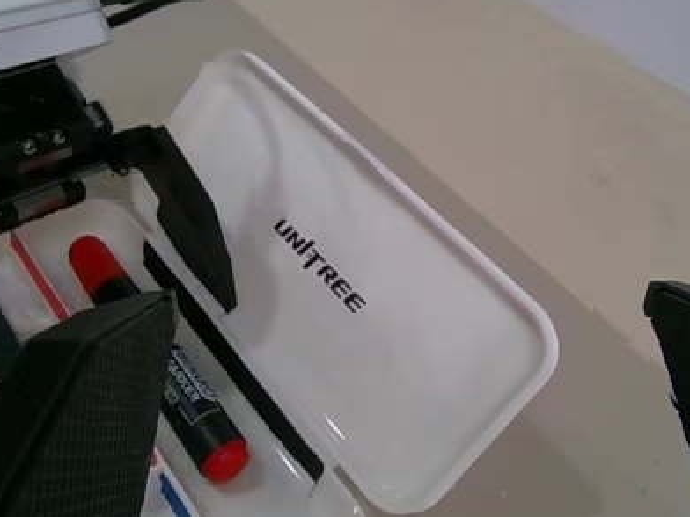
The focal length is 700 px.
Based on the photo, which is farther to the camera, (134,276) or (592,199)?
(592,199)

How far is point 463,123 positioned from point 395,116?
56mm

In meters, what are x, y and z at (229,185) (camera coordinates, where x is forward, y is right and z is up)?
(0.297, -0.049, 0.031)

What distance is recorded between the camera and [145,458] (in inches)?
3.53

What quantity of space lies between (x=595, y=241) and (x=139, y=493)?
0.403 metres

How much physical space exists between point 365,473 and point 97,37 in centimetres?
16.9

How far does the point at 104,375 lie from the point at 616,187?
19.38 inches

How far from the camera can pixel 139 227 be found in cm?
32.8

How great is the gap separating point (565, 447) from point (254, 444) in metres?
0.136

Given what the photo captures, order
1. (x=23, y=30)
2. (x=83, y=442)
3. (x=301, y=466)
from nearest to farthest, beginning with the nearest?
(x=83, y=442) → (x=23, y=30) → (x=301, y=466)

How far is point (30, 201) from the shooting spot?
0.247 metres

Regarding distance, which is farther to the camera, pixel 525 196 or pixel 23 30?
pixel 525 196

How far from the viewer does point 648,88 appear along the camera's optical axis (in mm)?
686

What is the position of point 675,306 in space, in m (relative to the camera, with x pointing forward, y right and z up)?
(0.093, 0.045, -0.007)

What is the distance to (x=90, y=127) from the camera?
9.36 inches

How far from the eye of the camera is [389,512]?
0.792 ft

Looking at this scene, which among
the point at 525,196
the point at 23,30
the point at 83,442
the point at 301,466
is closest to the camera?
the point at 83,442

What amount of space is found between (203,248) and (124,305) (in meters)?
0.180

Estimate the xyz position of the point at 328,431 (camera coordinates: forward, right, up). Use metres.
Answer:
(0.258, -0.006, -0.064)

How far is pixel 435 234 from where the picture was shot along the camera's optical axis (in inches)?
9.88

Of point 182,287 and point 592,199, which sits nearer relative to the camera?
point 182,287

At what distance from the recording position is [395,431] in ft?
0.804

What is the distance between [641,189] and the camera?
0.515 metres
